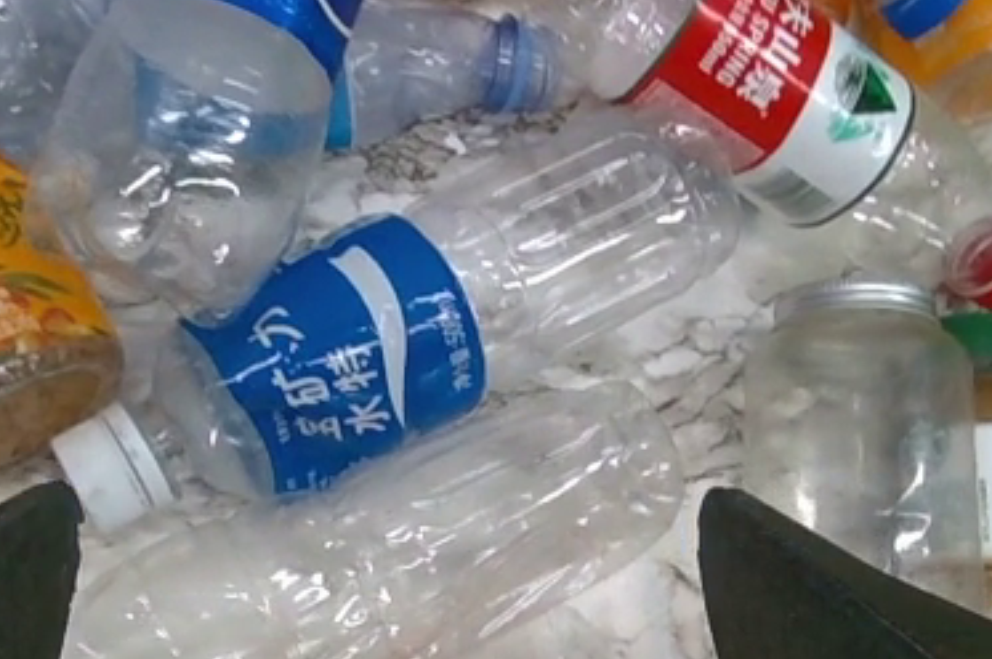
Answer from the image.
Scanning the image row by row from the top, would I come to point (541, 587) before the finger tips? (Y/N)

N

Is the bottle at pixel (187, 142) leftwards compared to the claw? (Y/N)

Y

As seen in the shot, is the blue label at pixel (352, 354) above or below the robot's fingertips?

above

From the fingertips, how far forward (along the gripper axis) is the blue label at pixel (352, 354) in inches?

3.9

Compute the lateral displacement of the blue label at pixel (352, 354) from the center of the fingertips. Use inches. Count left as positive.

+0.6

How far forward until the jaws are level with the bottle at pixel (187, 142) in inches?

4.7

